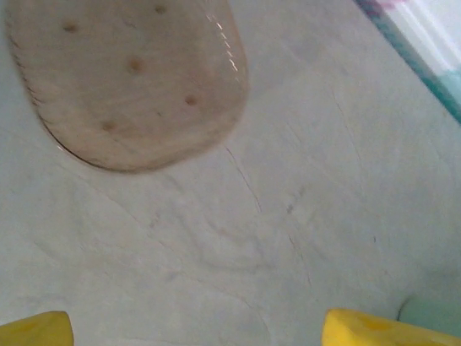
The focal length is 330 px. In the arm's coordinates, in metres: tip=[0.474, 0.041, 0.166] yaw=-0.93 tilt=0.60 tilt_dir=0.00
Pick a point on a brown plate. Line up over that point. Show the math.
Brown plate: pixel (127, 78)
Where the gripper would land: (114, 258)
Offset right in the image: about 0.008 m
Offset up in the image: about 0.121 m
Image right, in the arm's axes = (cos(yaw), sin(yaw)) = (cos(-0.93), sin(-0.93)) = (0.598, -0.802)
Image up, in the arm's axes = (-sin(yaw), cos(yaw)) = (0.802, 0.598)
Move = offset right * image right + offset up * image up = 0.008 * (0.598, -0.802) + 0.121 * (0.802, 0.598) = (0.102, 0.066) m
Target = tip + move = (0.474, 0.041) + (0.102, 0.066) = (0.576, 0.107) m
Distance to move = sqrt(0.102^2 + 0.066^2) = 0.121 m
Lined up to begin with (within 0.02 m)? 0.121 >= 0.02, so no
